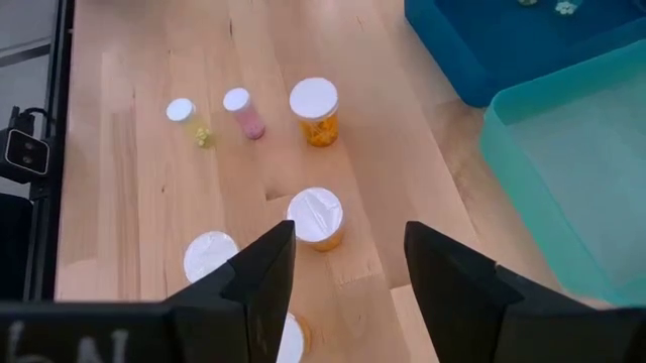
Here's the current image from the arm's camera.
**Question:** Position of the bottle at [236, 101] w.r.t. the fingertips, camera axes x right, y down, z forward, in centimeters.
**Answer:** [-9.4, -9.7, 20.9]

